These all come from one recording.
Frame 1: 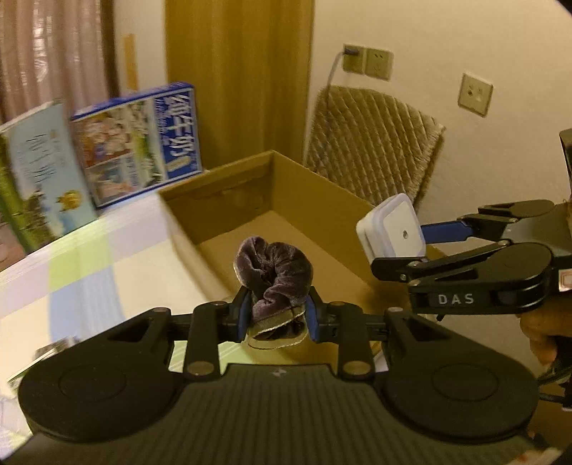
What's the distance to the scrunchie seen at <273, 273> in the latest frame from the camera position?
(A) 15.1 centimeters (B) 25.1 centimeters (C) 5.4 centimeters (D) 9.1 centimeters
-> A
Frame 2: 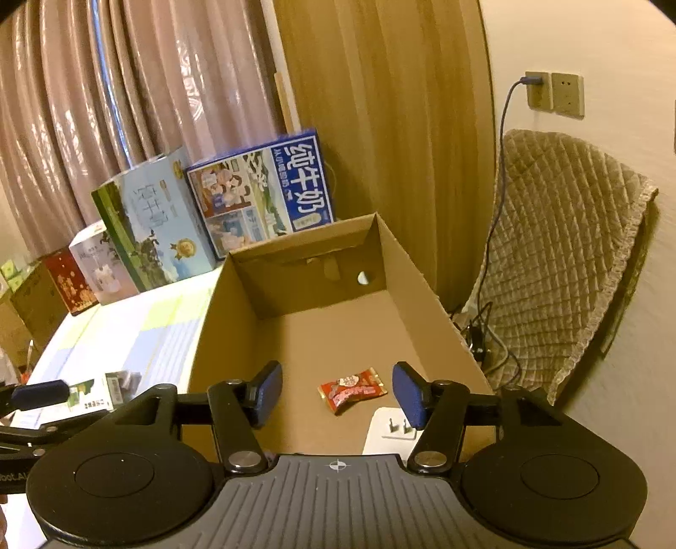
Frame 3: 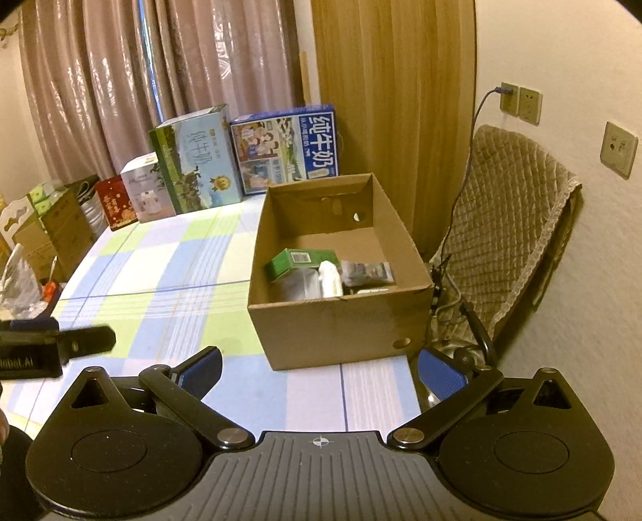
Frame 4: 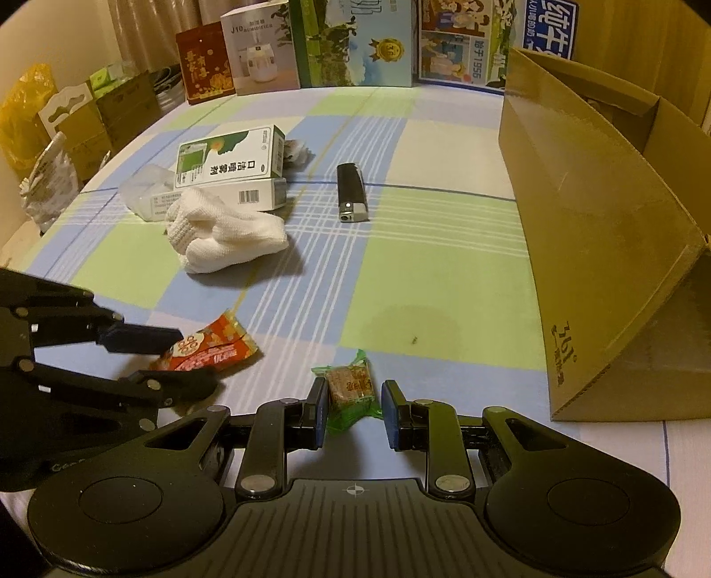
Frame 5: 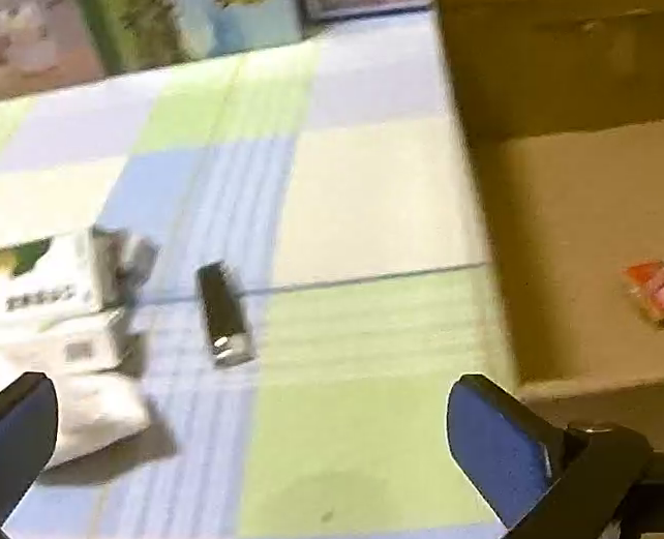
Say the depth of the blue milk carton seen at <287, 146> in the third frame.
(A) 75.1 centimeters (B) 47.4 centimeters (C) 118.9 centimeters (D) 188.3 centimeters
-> A
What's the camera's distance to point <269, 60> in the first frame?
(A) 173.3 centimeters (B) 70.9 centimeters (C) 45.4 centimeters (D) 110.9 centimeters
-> B
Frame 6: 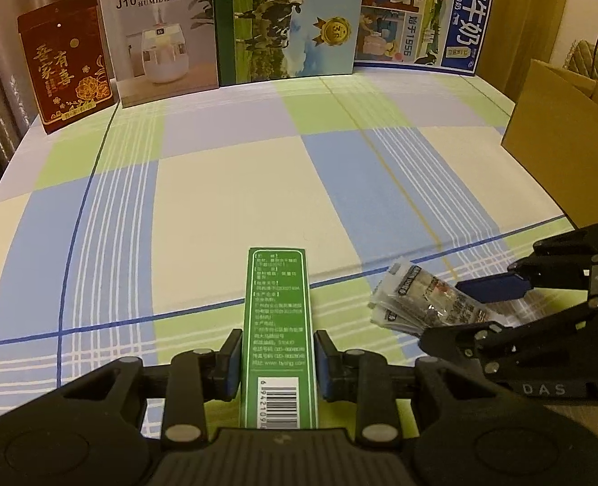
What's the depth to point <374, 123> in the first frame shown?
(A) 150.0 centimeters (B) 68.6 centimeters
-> B
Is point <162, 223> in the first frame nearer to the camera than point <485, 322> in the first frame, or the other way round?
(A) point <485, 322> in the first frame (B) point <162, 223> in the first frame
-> B
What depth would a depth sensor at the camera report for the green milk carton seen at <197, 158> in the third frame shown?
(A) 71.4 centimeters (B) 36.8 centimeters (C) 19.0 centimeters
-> A
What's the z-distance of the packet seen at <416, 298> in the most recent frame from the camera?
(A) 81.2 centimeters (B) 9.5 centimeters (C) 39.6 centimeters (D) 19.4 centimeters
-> D
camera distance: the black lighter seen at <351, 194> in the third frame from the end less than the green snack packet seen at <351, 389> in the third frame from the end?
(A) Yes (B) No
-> B
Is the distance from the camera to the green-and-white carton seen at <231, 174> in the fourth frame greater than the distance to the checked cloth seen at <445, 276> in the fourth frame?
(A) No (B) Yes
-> B
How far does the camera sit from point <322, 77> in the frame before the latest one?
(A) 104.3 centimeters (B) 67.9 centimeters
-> B
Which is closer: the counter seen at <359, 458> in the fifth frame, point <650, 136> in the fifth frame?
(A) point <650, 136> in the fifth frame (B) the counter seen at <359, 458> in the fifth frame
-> B
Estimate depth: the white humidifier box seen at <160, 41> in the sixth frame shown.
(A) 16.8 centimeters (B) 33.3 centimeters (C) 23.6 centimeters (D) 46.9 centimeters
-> B
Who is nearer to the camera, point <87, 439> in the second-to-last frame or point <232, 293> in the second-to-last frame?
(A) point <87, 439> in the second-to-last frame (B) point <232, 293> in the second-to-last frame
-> A
